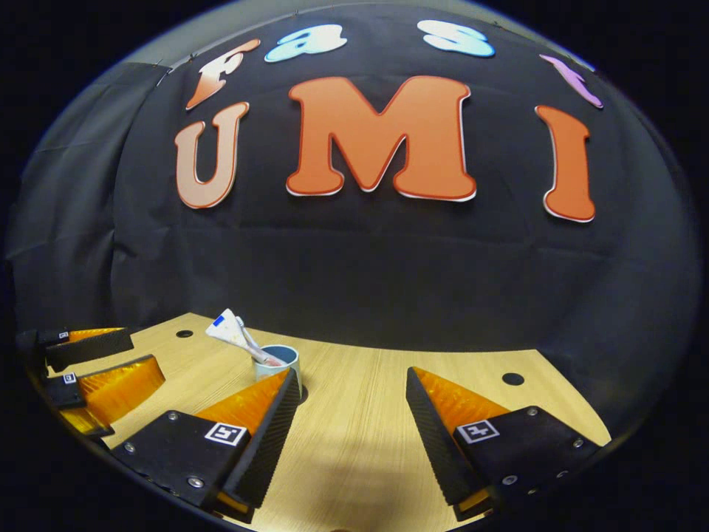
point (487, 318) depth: 19.3 inches
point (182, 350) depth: 18.5 inches
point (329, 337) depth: 23.2 inches
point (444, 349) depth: 21.0 inches
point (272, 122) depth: 17.7 inches
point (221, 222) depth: 21.8 inches
